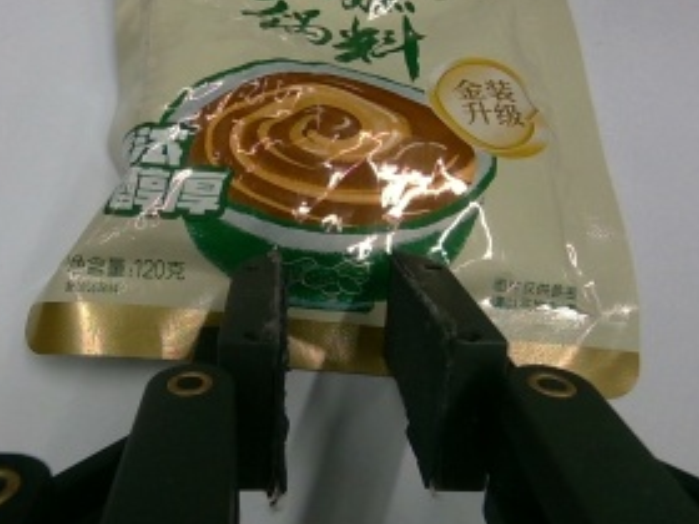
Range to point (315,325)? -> Roughly 103 millimetres from the viewpoint.
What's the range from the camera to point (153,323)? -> It's roughly 104 millimetres from the lens.
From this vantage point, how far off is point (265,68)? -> Somewhere near 124 millimetres.
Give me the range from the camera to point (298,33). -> Estimated at 140 millimetres.
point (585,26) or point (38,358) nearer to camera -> Point (38,358), by the look of it.
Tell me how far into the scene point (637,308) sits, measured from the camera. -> 123 millimetres, roughly.
